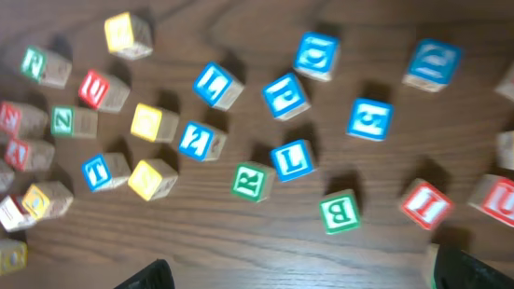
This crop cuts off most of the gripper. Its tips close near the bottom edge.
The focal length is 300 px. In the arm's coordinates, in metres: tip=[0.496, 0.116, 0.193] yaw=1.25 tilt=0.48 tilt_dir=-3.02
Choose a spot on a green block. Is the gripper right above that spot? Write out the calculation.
Green block: pixel (339, 210)
Where the gripper would land: (337, 207)
Error right in the image ≈ 0.002 m
Error up in the image ≈ -0.003 m
Image right, in the arm's axes = (cos(yaw), sin(yaw)) = (cos(1.25), sin(1.25)) = (0.315, 0.949)
Image up, in the arm's axes = (-sin(yaw), cos(yaw)) = (-0.949, 0.315)
Move = error right · image right + error up · image up = 0.002 · (0.315, 0.949) + (-0.003) · (-0.949, 0.315) = (0.003, 0.001) m
Target = tip + move = (0.496, 0.116) + (0.003, 0.001) = (0.499, 0.117) m
Length of the move = √(0.003² + 0.001²) = 0.003 m
Lined up (within 0.02 m)? 0.003 < 0.02, so yes
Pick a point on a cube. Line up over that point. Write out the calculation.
Cube: pixel (284, 97)
Where the gripper would land: (337, 207)
Error right in the image ≈ -0.045 m
Error up in the image ≈ 0.096 m
Image right, in the arm's axes = (cos(yaw), sin(yaw)) = (cos(1.25), sin(1.25)) = (0.315, 0.949)
Image up, in the arm's axes = (-sin(yaw), cos(yaw)) = (-0.949, 0.315)
Move = error right · image right + error up · image up = -0.045 · (0.315, 0.949) + 0.096 · (-0.949, 0.315) = (-0.105, -0.012) m
Target = tip + move = (0.496, 0.116) + (-0.105, -0.012) = (0.391, 0.104) m
Length of the move = √((-0.105)² + (-0.012)²) = 0.106 m
Lined up before moving (within 0.02 m)? 0.106 ≥ 0.02, so no
